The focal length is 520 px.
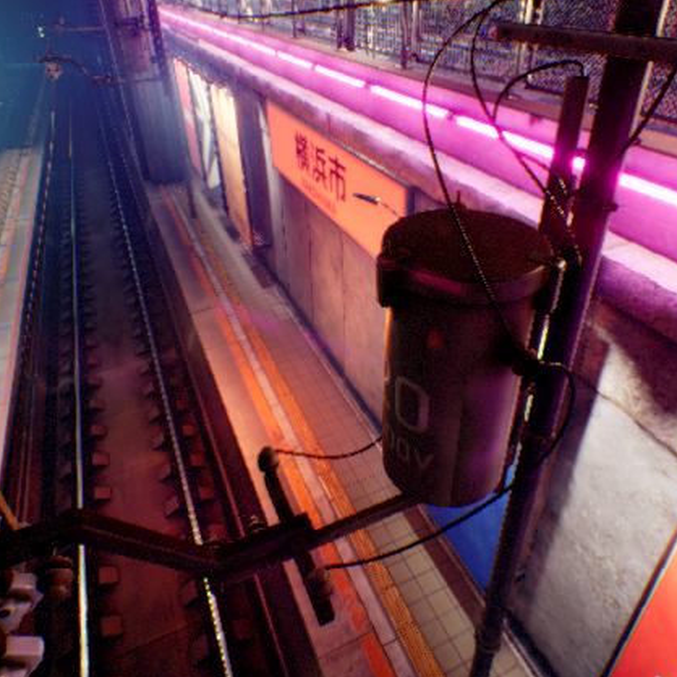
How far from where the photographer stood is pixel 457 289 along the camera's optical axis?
2293mm

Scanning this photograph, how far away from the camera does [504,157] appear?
5.79 m

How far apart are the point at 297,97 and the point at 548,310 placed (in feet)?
29.6

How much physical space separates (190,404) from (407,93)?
32.3 feet

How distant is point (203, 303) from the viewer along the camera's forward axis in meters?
15.7

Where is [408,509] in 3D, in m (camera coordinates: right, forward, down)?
(1.31, 9.77, 3.09)

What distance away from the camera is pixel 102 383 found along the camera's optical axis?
48.5 ft

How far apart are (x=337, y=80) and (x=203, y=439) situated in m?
8.93

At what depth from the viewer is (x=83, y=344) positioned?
1602 cm

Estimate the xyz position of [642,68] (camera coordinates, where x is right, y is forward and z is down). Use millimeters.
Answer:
(1454, 2329, -1294)

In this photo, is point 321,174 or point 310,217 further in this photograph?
point 310,217

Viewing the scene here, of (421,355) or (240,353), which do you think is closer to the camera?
(421,355)

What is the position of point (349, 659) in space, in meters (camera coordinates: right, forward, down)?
(0.17, 7.85, 4.56)

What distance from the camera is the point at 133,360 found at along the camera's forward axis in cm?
1559

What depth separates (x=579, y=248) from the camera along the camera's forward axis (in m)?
2.92

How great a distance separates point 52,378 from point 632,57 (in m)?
16.4

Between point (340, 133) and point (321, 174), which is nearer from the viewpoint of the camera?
point (340, 133)

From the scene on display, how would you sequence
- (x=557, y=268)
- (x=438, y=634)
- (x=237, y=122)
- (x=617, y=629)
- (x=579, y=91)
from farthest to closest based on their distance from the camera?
(x=237, y=122)
(x=438, y=634)
(x=617, y=629)
(x=579, y=91)
(x=557, y=268)

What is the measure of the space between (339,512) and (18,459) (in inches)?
291

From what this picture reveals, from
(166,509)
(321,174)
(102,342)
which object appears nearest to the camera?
(321,174)

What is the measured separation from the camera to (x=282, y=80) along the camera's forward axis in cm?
1155

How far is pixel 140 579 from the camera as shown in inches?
404

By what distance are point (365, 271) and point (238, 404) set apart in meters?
4.63
